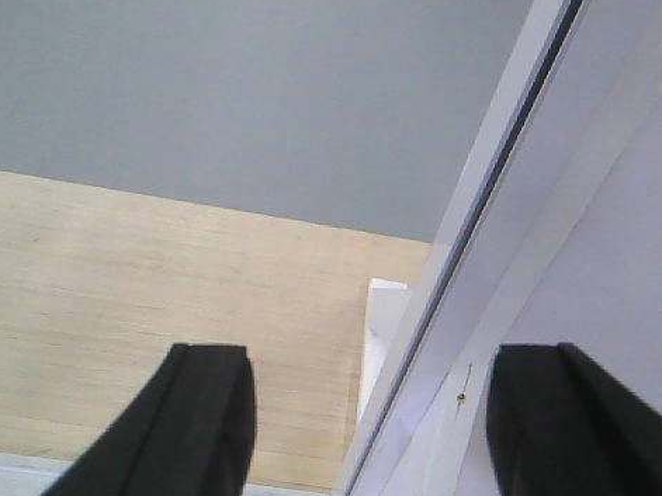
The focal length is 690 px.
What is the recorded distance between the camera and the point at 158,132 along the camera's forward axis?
1.713m

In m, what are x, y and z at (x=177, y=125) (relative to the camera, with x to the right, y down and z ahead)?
(-0.375, -0.301, 1.734)

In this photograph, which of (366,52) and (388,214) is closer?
(388,214)

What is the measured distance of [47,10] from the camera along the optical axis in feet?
6.393

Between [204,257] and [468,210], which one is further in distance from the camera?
[204,257]

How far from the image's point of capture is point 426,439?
66.9 cm

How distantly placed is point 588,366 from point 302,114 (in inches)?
68.37

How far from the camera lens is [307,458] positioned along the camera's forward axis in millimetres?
1158

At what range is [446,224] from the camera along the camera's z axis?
0.506 metres

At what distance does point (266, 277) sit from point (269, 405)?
275 millimetres

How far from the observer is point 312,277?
139.1 cm

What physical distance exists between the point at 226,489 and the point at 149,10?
2.093 metres

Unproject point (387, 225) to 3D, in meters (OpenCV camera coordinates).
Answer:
(0.128, -0.051, 1.596)

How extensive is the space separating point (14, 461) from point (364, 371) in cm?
55.6

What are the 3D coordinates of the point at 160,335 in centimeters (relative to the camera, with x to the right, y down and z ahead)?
(-30.1, 15.4, 128.1)

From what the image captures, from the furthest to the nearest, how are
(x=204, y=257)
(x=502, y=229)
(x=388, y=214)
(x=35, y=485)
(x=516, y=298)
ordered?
(x=388, y=214) > (x=204, y=257) > (x=35, y=485) > (x=516, y=298) > (x=502, y=229)

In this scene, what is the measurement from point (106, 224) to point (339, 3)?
1.129 metres

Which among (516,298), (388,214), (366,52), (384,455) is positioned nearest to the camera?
(516,298)

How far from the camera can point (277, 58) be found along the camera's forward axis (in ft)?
6.411

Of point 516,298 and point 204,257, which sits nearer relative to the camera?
point 516,298

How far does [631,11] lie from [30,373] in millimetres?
1145

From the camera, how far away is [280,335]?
130.0 cm

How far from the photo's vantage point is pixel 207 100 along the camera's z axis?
180.5 cm
